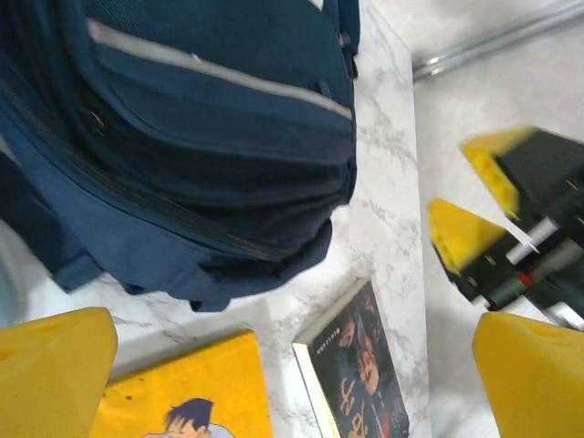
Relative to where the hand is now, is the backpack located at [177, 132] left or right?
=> left
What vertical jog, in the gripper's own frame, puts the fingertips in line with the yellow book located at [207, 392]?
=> down: 154mm
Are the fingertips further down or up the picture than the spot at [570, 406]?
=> up
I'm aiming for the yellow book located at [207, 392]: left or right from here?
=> left
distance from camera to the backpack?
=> about 189mm
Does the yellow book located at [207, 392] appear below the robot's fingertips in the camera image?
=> yes
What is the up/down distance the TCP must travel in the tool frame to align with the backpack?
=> up: 19mm
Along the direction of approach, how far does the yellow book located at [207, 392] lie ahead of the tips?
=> about 84mm
